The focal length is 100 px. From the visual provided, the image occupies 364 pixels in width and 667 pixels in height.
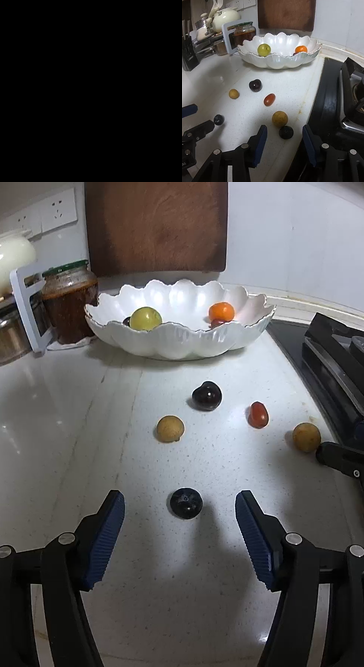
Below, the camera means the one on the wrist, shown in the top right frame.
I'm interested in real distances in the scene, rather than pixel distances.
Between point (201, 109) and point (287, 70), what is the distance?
26.2 cm

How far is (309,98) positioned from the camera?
19.6 centimetres

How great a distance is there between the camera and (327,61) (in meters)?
0.314

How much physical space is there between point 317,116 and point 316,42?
273 millimetres

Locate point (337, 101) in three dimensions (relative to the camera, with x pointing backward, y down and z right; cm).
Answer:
(-17.5, 2.1, 13.6)

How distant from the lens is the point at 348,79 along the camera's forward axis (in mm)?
162

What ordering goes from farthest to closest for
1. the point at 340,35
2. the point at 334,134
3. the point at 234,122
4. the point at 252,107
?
the point at 340,35 > the point at 252,107 > the point at 234,122 > the point at 334,134

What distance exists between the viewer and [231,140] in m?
0.144

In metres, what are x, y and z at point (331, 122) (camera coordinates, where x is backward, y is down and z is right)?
(-0.144, 0.054, 0.101)

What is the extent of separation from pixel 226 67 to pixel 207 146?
28.9 cm

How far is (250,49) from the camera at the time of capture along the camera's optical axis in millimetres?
358

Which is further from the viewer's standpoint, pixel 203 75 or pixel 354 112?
pixel 203 75

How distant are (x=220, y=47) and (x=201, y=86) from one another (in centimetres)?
25.8

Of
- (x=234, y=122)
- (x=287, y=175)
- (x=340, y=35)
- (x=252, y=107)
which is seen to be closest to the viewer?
(x=287, y=175)

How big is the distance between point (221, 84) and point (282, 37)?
1.064 ft

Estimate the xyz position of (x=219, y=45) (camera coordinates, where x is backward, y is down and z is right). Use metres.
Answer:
(-0.423, -0.239, -0.282)

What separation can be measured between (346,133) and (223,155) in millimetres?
179

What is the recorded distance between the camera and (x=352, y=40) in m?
0.270

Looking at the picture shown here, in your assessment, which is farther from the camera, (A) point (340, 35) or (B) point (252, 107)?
(A) point (340, 35)

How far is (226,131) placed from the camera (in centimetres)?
15.7

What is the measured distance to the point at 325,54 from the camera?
371 mm

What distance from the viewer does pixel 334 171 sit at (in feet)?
0.120
